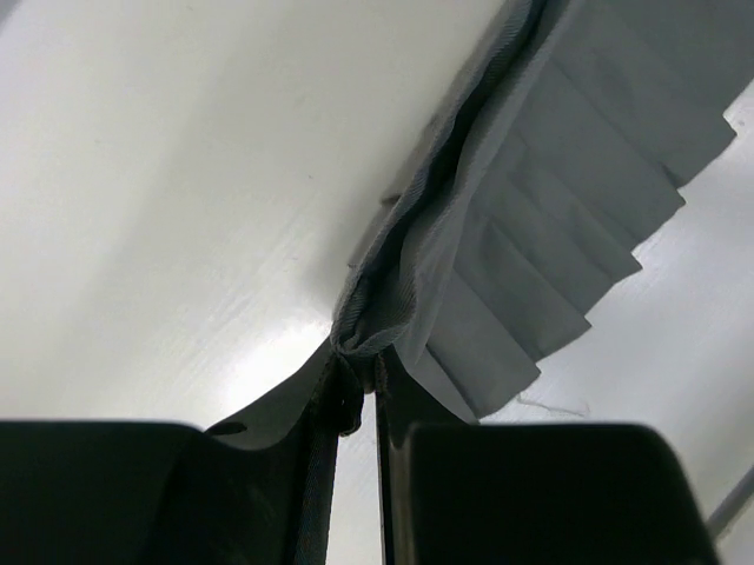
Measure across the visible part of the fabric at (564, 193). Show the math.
Actual size ≈ 18.6 cm
Edge pixels: (442, 124), (644, 239)
Size in pixels = sqrt((644 - 442)^2 + (239 - 124)^2) = 232 px
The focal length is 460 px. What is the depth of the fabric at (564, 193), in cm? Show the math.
Depth = focal length * actual size / size in pixels = 460 * 18.6 / 232 = 36.9 cm
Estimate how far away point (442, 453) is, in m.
0.03
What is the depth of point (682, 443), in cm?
38.7
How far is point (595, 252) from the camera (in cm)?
36.4
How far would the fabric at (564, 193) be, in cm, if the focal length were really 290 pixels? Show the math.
Depth = focal length * actual size / size in pixels = 290 * 18.6 / 232 = 23.2 cm
